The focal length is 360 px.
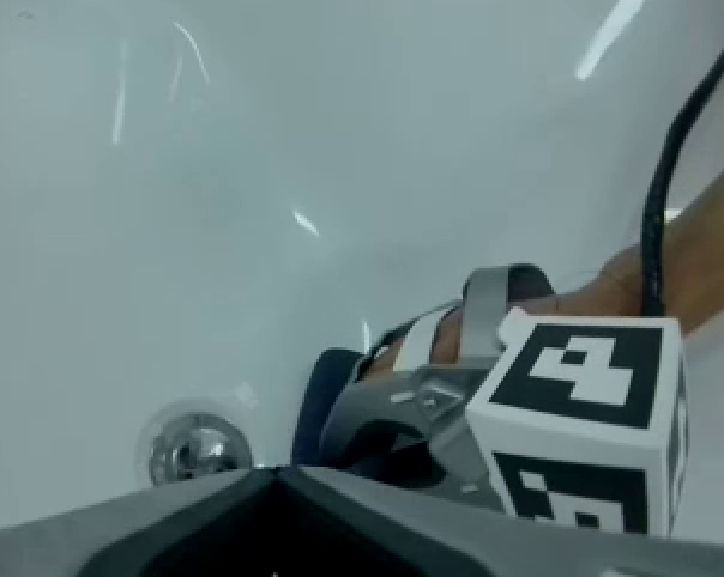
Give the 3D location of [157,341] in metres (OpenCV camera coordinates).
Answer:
(-0.143, 0.038, 0.226)

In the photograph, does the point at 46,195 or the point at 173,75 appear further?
the point at 173,75

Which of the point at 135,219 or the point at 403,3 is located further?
the point at 403,3

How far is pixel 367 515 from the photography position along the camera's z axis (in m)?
0.076

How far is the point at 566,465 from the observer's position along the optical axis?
0.346 feet

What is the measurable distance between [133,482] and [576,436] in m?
0.233

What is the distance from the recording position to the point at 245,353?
0.853ft

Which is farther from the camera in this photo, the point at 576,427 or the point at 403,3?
the point at 403,3

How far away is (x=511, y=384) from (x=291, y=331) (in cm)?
19.5

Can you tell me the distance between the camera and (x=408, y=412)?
180 mm

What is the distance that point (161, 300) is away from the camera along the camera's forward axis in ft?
0.784

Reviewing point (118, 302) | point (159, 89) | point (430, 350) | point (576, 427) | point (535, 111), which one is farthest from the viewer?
point (159, 89)

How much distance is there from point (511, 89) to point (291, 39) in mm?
230

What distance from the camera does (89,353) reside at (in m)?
0.195

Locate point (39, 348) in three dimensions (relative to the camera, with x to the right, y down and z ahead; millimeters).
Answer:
(-207, 39, 175)

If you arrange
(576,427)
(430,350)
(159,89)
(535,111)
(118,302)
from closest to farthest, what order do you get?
(576,427) → (430,350) → (118,302) → (535,111) → (159,89)

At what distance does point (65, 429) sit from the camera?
0.548 ft

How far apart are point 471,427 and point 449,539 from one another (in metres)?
0.070

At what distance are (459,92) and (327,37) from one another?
0.487 feet

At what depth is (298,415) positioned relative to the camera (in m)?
0.262

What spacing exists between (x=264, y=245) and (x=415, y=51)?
0.221 m

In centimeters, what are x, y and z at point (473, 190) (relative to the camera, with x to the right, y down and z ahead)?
(9.2, -7.9, 29.4)

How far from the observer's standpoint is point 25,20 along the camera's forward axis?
0.833ft
